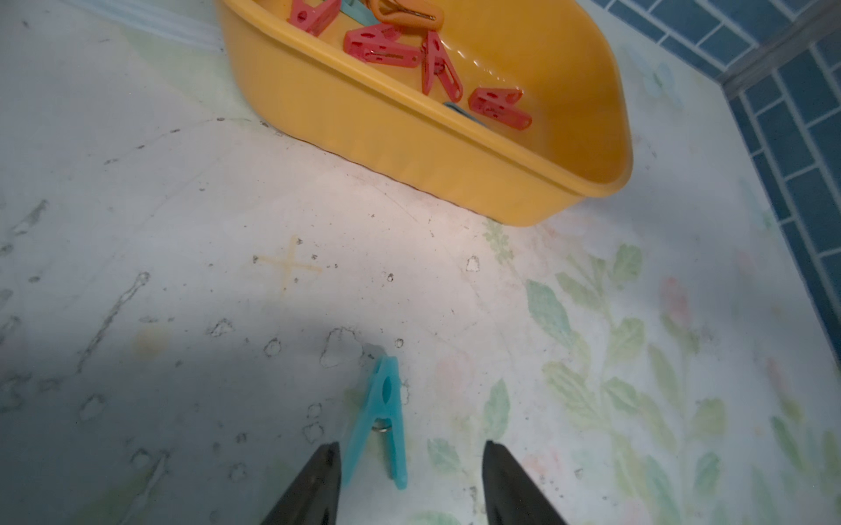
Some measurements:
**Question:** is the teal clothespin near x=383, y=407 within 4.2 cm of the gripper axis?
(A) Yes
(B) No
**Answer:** A

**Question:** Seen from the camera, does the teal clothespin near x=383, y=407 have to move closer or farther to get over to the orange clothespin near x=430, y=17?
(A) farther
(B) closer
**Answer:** A

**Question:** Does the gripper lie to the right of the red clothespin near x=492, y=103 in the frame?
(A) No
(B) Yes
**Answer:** A

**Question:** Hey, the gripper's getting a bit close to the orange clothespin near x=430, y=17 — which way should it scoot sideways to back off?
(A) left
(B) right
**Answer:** A

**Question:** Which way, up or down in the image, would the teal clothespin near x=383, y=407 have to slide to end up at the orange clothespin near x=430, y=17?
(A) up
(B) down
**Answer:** A

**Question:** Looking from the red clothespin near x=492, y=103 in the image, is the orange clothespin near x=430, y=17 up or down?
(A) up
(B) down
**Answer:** A

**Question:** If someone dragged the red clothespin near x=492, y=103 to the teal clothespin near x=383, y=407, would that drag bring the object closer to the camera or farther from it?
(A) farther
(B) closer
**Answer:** B

